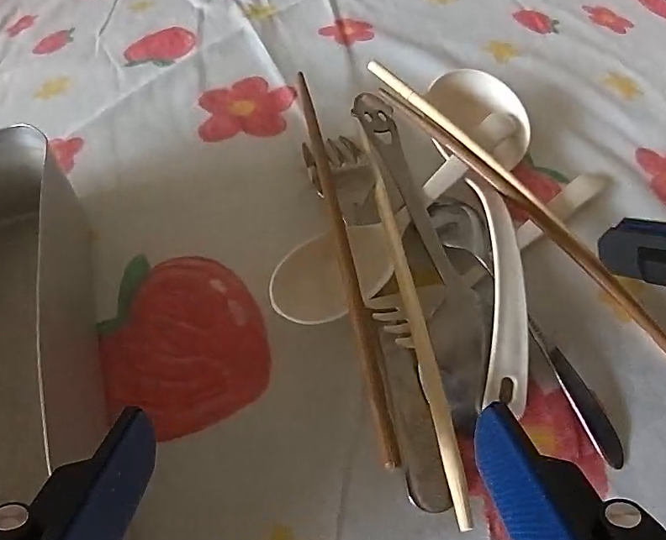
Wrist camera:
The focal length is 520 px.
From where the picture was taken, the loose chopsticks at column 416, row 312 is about 0.17m away.
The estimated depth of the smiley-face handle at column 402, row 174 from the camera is 0.22m.
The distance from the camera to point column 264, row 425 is 0.17m.
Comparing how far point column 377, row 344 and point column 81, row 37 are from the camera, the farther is point column 81, row 37.
